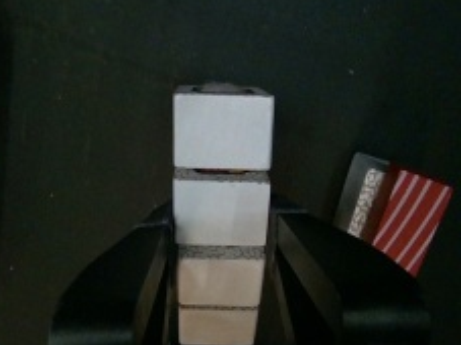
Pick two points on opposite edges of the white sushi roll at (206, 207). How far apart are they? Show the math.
Real size ≈ 3.4 cm
Edges: (173, 207), (267, 207)
Size in pixels = 267 - 173 = 94 px
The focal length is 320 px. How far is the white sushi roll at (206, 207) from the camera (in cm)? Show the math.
Distance = focal length × real size / size in pixels = 320 × 3.4 / 94 = 11.6 cm
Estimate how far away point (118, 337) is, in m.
0.07
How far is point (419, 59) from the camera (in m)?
0.15
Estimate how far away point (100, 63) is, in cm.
17.4
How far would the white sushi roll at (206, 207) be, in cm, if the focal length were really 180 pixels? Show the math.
Distance = focal length × real size / size in pixels = 180 × 3.4 / 94 = 6.5 cm
